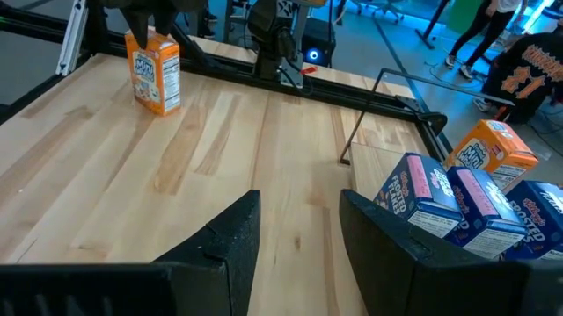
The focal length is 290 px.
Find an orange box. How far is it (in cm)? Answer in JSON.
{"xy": [155, 61], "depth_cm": 43.9}
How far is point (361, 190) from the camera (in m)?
0.406
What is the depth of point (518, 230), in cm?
23.6
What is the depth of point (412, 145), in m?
0.600
